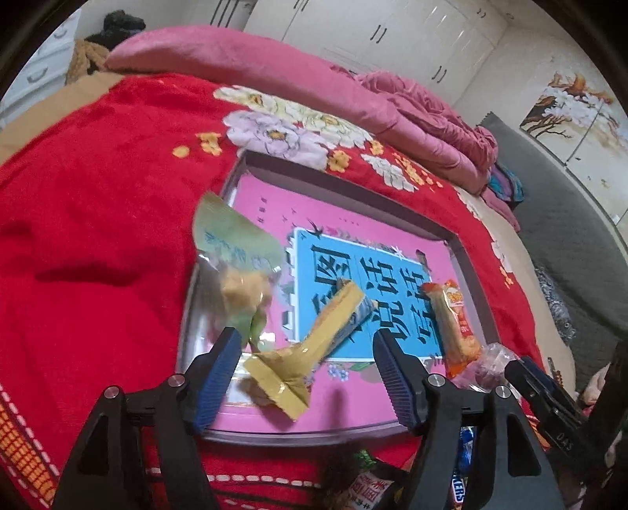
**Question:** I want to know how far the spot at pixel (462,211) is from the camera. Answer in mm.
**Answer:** 441 millimetres.

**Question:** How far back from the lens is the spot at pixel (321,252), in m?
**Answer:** The depth is 0.208 metres.

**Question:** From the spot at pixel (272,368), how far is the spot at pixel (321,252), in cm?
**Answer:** About 11.8 centimetres.

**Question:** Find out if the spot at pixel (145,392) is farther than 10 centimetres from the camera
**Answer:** no

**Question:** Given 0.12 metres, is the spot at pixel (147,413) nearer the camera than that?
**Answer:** yes

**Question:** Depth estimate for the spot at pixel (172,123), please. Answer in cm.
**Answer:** Roughly 22.4 centimetres.

